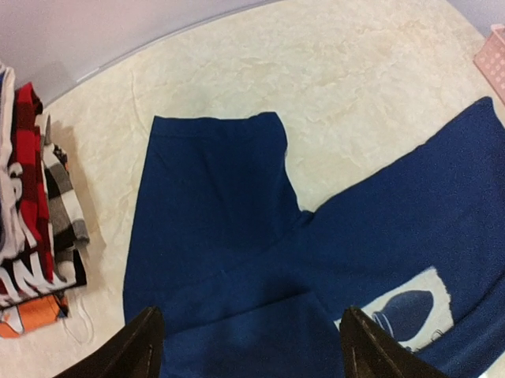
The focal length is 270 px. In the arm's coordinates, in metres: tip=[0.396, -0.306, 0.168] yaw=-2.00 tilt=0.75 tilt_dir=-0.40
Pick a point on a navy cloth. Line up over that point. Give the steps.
Navy cloth: pixel (246, 272)
Going straight down, the gripper lands at: (255, 290)
Gap right in the picture ~ -0.008 m
Gap up in the picture ~ 0.018 m
Picture right, in the arm's axes = (cos(yaw), sin(yaw)) = (cos(-2.00), sin(-2.00)) = (-0.416, -0.909)
Picture up, in the arm's axes = (-sin(yaw), cos(yaw)) = (0.909, -0.416)
Move = gap right * picture right + gap up * picture up = -0.008 * (-0.416, -0.909) + 0.018 * (0.909, -0.416) = (0.020, 0.000) m
New position = tip + move = (0.396, -0.306) + (0.020, 0.000) = (0.416, -0.306) m
Length of the move = sqrt(0.020**2 + 0.000**2) = 0.02000 m
Lined up before moving (within 0.02 m)? 0.02000 >= 0.02, so no
